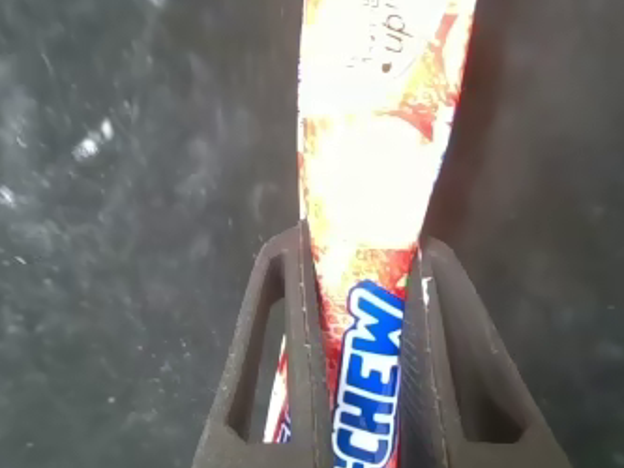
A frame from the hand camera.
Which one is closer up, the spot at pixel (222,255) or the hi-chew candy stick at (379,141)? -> the hi-chew candy stick at (379,141)
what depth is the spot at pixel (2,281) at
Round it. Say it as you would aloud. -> fifteen centimetres
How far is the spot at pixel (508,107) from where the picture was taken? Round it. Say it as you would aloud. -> fourteen centimetres
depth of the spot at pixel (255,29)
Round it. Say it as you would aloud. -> fourteen centimetres
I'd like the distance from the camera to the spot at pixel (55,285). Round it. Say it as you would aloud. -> fifteen centimetres
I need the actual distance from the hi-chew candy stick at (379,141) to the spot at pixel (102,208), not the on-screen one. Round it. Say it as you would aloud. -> seven centimetres
